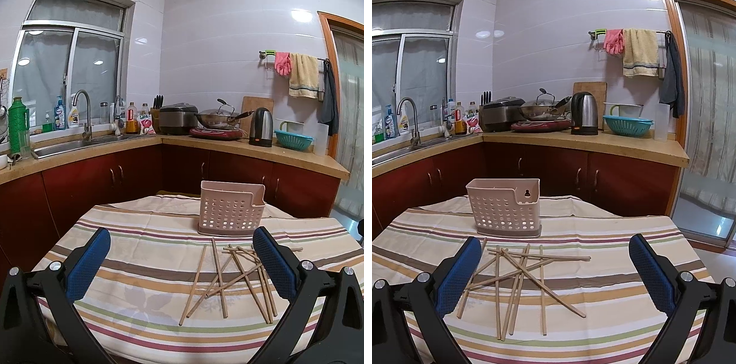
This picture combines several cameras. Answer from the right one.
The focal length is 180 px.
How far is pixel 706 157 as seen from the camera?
3.397ft

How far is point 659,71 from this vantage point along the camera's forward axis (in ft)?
2.75

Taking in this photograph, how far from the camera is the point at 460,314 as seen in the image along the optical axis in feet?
0.79

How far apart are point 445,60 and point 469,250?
78.04 inches

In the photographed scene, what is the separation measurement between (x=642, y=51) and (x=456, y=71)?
1.52 m

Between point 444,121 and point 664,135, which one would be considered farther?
point 444,121

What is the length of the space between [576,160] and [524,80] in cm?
110.5

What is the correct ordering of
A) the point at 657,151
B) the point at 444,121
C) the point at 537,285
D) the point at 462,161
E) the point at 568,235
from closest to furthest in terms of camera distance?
the point at 537,285, the point at 568,235, the point at 657,151, the point at 462,161, the point at 444,121

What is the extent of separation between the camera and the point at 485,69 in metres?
1.54

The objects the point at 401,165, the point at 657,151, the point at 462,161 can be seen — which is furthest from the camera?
the point at 462,161

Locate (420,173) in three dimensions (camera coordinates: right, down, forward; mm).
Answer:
(-697, -50, 771)

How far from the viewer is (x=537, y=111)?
41.72 inches

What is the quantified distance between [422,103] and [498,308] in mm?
1710

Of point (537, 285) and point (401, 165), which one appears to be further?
point (401, 165)

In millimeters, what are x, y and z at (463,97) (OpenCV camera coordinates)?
(-838, -795, 1432)

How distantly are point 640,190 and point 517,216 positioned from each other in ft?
1.67

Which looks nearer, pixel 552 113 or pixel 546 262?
pixel 546 262

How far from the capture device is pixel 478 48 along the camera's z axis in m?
1.37

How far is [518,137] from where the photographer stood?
3.064ft

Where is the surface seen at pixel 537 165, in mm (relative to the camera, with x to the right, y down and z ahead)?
(-81, -83, 928)

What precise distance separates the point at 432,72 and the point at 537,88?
103.5 centimetres

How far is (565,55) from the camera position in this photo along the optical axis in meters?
1.18

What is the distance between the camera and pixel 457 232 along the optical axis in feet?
1.56
